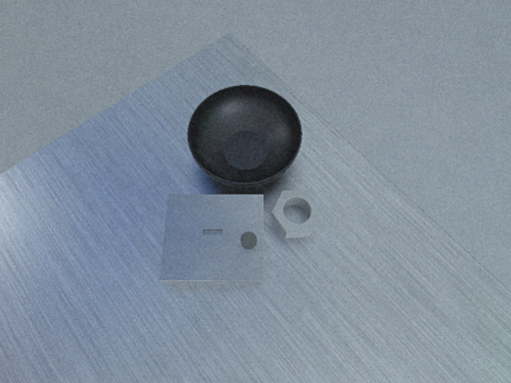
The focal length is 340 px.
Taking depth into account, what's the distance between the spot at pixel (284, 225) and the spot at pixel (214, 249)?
0.06 m.
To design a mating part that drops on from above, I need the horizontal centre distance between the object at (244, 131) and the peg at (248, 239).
0.10 m.
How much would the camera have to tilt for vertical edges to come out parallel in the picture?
68°.
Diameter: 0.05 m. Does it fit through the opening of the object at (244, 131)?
Yes.
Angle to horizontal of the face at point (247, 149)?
0°.
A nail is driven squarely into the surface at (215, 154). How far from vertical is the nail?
30°.
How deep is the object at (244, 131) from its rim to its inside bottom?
0.03 m.
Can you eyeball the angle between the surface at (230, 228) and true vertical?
90°.
